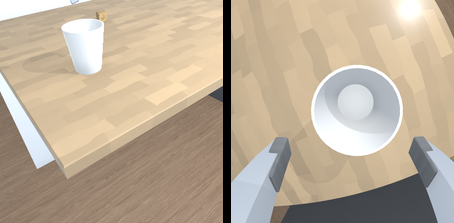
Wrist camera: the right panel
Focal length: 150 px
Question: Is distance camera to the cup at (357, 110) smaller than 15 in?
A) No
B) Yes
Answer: B

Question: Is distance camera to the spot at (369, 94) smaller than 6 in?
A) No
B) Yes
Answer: A

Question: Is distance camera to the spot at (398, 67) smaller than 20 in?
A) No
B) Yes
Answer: B

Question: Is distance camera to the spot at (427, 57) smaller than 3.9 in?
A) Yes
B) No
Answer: B

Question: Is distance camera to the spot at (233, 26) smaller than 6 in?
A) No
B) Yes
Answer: A

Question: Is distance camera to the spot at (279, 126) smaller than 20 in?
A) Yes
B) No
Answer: A

